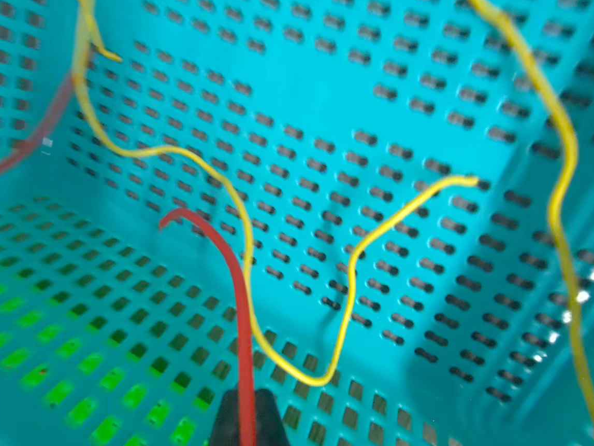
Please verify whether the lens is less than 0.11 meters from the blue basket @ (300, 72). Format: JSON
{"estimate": false}
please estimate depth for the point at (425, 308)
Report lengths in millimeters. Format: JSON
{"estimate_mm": 157}
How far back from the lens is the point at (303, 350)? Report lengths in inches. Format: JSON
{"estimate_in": 6.3}
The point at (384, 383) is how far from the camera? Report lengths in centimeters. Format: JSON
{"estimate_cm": 15.9}
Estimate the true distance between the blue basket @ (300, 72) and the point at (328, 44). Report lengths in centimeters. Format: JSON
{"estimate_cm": 1.6}
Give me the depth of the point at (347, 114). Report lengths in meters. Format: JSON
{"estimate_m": 0.149}
